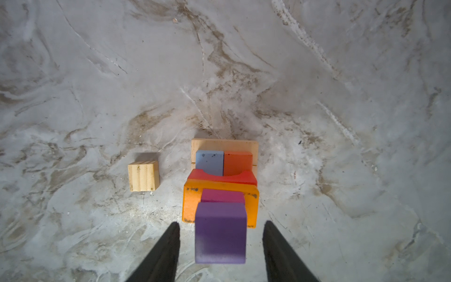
<question>Drag the tan cube at 143,170 horizontally toward the nearest side edge of the frame. Which of its sides is at the front, left or right?</question>
<answer>left</answer>
<question>Of right or left, which half of the picture contains the tan cube at 143,170?</question>
<answer>left</answer>
<question>Towing the tan cube at 143,170 and the magenta block at 212,196 away from the lens together, is the tan cube at 143,170 the trailing one?</question>
<answer>no</answer>
